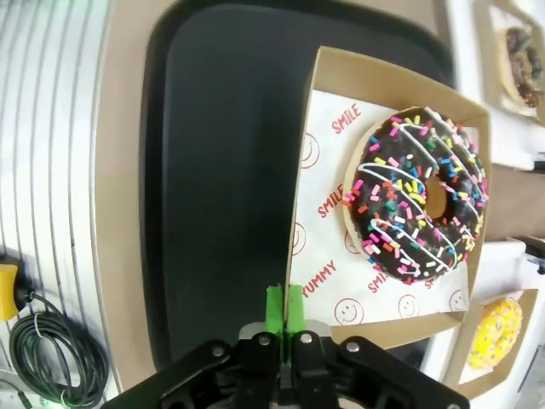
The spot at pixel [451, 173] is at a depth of 129 mm.
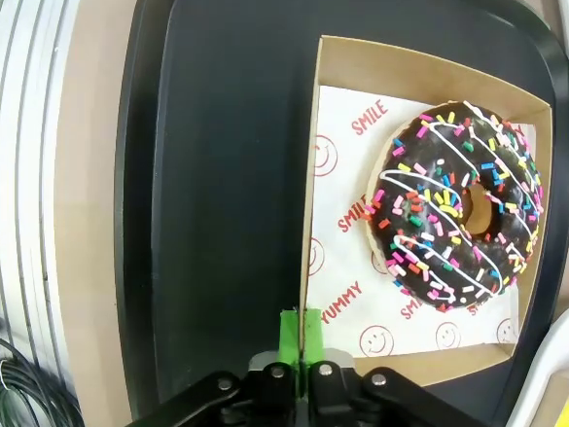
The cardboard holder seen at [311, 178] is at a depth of 130 mm.
